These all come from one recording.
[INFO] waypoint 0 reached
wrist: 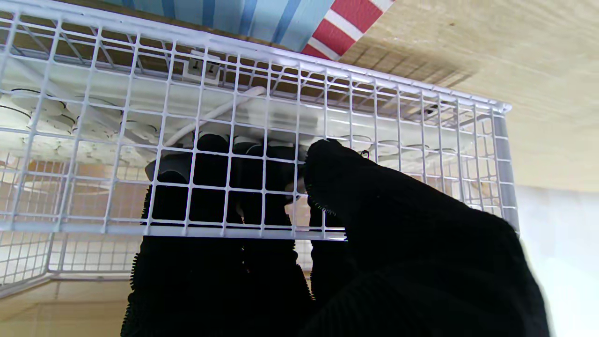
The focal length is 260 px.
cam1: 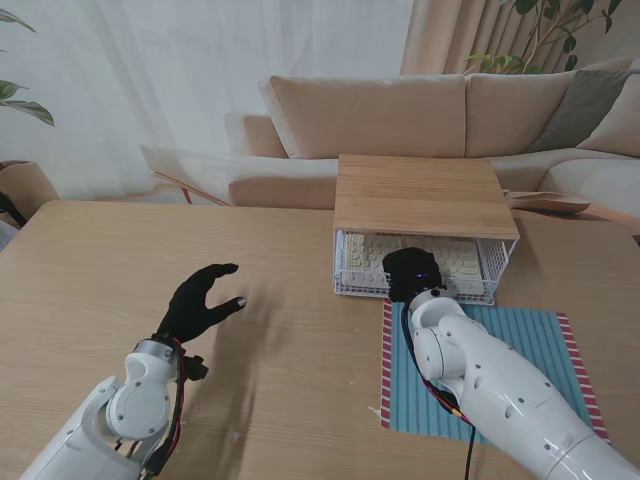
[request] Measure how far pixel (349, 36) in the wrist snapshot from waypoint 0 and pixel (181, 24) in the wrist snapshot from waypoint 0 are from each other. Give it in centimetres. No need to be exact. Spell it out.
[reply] nine centimetres
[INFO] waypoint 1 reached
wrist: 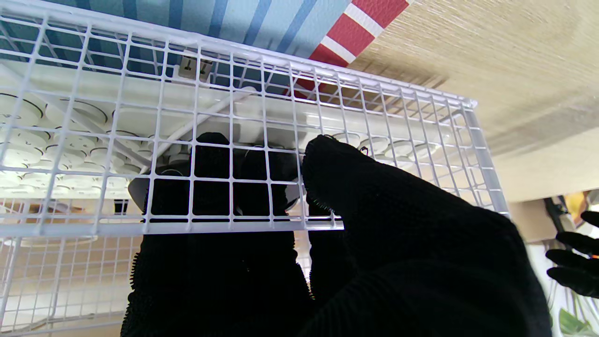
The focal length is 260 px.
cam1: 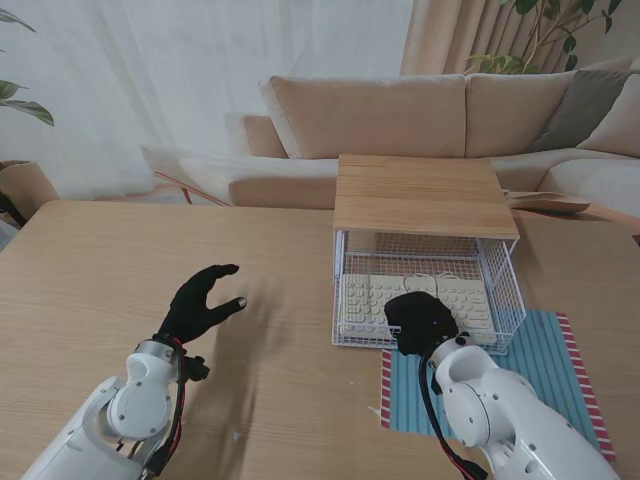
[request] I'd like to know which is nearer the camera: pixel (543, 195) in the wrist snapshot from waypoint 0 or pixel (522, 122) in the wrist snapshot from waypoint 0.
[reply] pixel (522, 122) in the wrist snapshot from waypoint 0
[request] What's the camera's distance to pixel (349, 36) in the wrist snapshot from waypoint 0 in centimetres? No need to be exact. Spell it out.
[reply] thirteen centimetres
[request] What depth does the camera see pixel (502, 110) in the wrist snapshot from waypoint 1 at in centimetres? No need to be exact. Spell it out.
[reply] twenty-two centimetres
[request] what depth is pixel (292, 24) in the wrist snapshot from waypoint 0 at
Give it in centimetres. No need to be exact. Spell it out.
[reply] thirteen centimetres
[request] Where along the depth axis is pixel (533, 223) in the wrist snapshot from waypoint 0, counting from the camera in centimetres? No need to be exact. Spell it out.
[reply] fifty-eight centimetres
